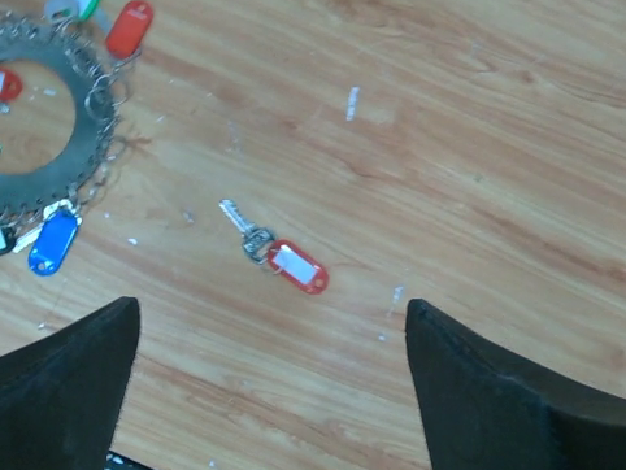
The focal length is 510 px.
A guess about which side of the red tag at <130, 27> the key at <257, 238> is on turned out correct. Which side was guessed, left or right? right
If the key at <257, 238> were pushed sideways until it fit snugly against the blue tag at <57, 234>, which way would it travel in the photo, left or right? left
